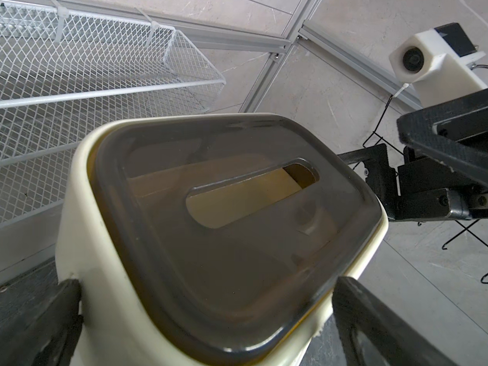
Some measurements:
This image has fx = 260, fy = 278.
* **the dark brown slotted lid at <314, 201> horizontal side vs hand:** right
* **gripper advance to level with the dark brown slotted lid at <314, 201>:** 6 cm
